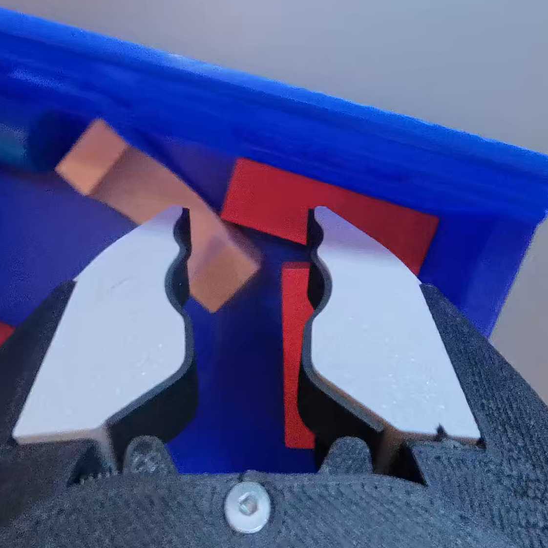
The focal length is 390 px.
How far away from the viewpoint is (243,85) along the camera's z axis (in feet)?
0.256

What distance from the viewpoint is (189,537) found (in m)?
0.050

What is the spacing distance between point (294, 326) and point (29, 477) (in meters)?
0.136

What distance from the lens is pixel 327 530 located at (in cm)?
5.1

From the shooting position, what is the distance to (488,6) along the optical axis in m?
0.163

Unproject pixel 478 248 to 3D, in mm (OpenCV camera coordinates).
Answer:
(72, -10, 144)

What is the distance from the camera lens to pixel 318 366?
2.98 inches

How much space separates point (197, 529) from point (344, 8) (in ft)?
0.630

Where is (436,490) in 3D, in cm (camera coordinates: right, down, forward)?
(2.2, 3.0, 6.0)

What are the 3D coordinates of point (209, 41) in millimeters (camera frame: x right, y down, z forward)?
(-30, -108, 171)

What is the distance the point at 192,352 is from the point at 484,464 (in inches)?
1.98

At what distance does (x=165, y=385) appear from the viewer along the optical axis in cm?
7.0

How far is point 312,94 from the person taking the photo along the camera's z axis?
79mm

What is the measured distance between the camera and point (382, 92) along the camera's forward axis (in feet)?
0.570

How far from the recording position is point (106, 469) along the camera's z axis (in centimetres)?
6.7
